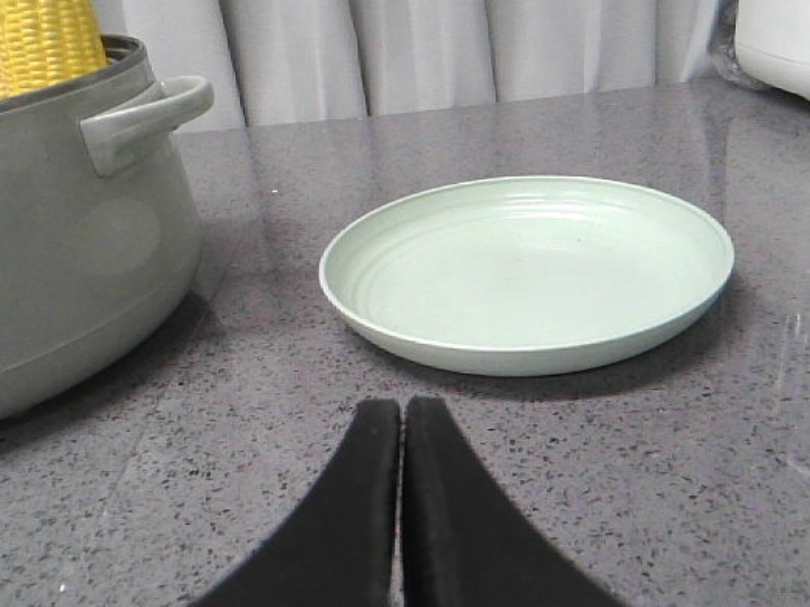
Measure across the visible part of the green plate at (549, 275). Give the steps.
Physical size ≈ 18.7 cm
Edge pixels: (319, 275), (730, 275)
Size in the image = 730 − 319 = 411 px
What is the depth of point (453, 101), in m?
0.762
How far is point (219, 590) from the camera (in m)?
0.068
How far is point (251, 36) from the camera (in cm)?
74.9
